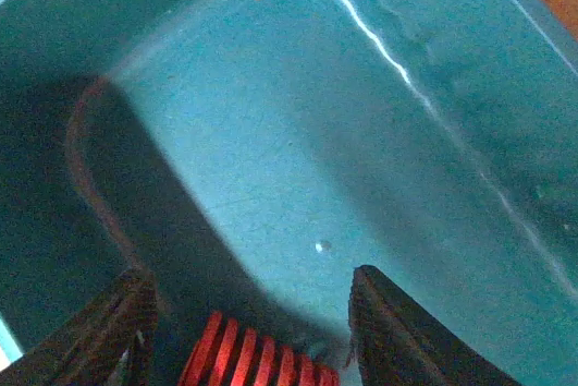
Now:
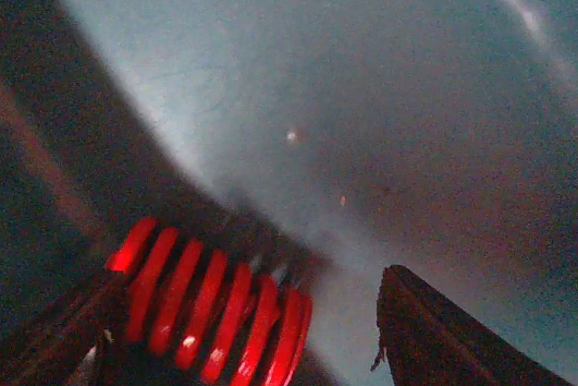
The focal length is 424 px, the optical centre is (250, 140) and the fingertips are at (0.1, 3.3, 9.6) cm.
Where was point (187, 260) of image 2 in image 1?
[248, 343]
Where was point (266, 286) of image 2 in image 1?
[305, 361]
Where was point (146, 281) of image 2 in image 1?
[221, 361]
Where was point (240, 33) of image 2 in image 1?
[279, 174]
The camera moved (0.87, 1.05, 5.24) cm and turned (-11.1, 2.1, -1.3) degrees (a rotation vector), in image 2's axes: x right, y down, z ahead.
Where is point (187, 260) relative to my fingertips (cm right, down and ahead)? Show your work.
In image 1: (248, 343)
Lens distortion: small
Without the rotation = (248, 343) rotated by (11.1, -2.1, 1.3) degrees = (230, 249)
Shift in x = 230 - 187 = 43 px
Pixels from centre = 230 - 250 = -20 px
Depth = (focal length * move right - pixels from centre * move ahead) / shift = (424 * 0.87 - (-20) * 5.24) / 43 = (368.88 - (-104.8)) / 43 = 473.68 / 43 = 11.0 cm
Right of the camera = (x - centre x) * depth / focal length = (187 - 250) * 11.0 / 424 = -1.6 cm
Down from the camera = (y - centre y) * depth / focal length = (260 - 140) * 11.0 / 424 = 3.1 cm
From the fingertips = (right, down, depth) - fingertips = (-1.6, 3.1, 11.0) - (0.1, 3.3, 9.6) = (-1.7, -0.2, 1.4) cm
Between the fingers? maybe
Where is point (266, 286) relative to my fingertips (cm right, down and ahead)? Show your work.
In image 1: (305, 361)
Lens distortion: small, but there's too little parallax to triangulate reliably
Depth ≈ 10.6 cm
Right of the camera = (x - centre x) * depth / focal length = (266 - 250) * 10.6 / 424 = 0.4 cm
Down from the camera = (y - centre y) * depth / focal length = (286 - 140) * 10.6 / 424 = 3.6 cm
From the fingertips = (right, down, depth) - fingertips = (0.4, 3.6, 10.6) - (0.1, 3.3, 9.6) = (0.3, 0.3, 1.0) cm
Between the fingers? maybe
